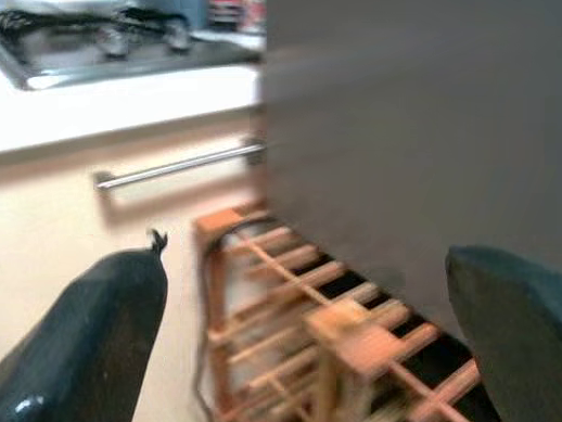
Q1. closest to cam between point (x=520, y=302) and point (x=26, y=231)? Return JSON.
A1. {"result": "point (x=520, y=302)"}

Q2. I'm trying to figure out if point (x=499, y=265) or point (x=244, y=342) is closer to the camera. Which? Return JSON.
A2. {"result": "point (x=499, y=265)"}

Q3. Work out how far point (x=0, y=303) is from the camera's viewpoint. Report lengths in mm. Return JSON.
A3. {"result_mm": 427}

Q4. Which one is closer up, point (x=147, y=124) or point (x=510, y=317)? Return JSON.
A4. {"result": "point (x=510, y=317)"}

Q5. Please give distance of point (x=0, y=303) from point (x=26, y=231). Report lengths in mm. Return JSON.
A5. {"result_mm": 82}

Q6. How far does point (x=510, y=317) sit from point (x=499, y=265), in mm? Return JSON.
A6. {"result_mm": 12}

